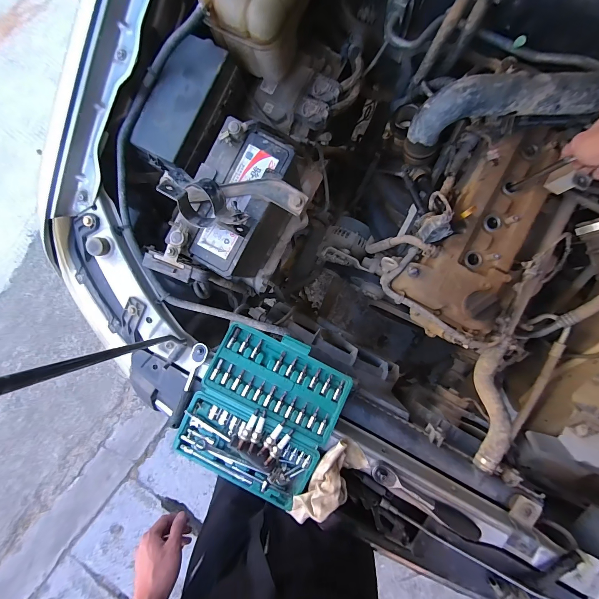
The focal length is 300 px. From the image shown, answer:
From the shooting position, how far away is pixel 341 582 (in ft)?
1.567

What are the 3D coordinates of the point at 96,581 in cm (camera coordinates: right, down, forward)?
(-105.7, 147.0, 157.5)

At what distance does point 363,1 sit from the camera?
63.9 cm

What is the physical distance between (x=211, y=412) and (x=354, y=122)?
1.016 metres

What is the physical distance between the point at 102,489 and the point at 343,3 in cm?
215.9

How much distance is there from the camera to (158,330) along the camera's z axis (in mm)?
534

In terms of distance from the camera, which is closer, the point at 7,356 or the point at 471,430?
the point at 471,430

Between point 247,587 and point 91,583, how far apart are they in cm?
187.6

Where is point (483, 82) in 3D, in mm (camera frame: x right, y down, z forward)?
(282, -332, 462)

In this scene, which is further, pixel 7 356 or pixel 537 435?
pixel 7 356

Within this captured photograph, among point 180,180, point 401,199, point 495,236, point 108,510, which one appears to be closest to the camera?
point 180,180

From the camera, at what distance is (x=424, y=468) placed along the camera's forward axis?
53.5 cm

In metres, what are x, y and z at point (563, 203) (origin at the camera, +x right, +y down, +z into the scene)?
(0.562, -0.204, 0.644)

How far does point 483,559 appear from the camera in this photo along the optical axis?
0.511 metres

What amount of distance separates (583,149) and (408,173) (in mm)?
280

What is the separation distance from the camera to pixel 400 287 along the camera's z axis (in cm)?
62.3

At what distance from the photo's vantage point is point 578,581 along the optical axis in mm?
512

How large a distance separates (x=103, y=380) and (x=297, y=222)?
143.3 centimetres

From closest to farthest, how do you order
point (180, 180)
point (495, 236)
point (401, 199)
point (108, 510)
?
point (180, 180)
point (495, 236)
point (401, 199)
point (108, 510)

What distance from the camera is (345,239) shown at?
2.772 ft

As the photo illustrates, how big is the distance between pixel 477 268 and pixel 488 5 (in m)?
0.452

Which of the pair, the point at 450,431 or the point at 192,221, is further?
the point at 450,431

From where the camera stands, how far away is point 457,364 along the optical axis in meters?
0.998
